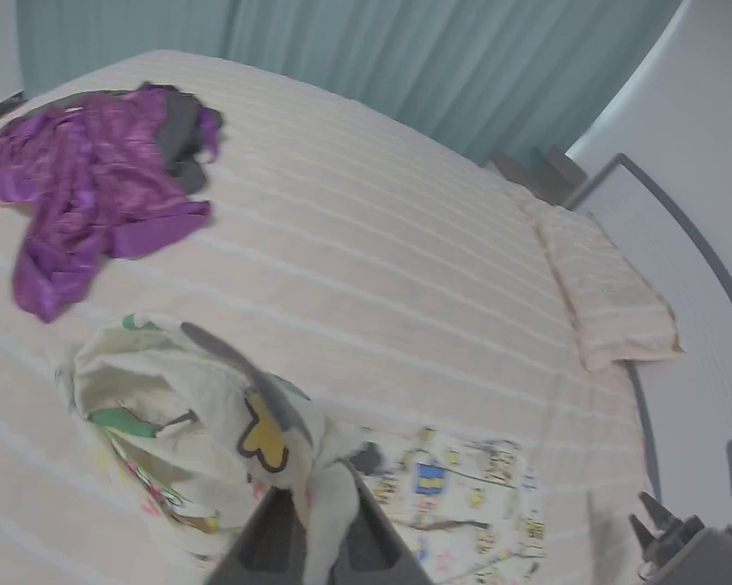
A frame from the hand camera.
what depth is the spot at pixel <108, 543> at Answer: 11.2 centimeters
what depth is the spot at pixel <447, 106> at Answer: 123.0 centimeters
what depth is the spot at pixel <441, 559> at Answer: 21.6 centimeters
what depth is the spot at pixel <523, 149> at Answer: 141.7 centimeters
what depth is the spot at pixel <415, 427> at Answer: 31.1 centimeters
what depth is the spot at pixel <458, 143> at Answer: 137.6 centimeters
